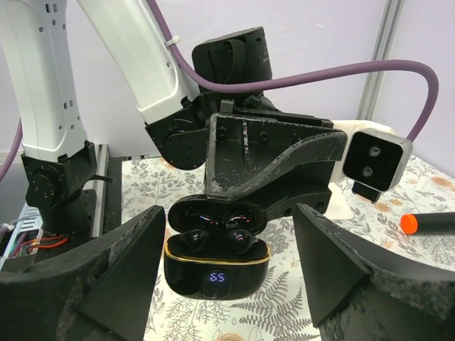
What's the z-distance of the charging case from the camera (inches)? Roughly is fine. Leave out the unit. 6
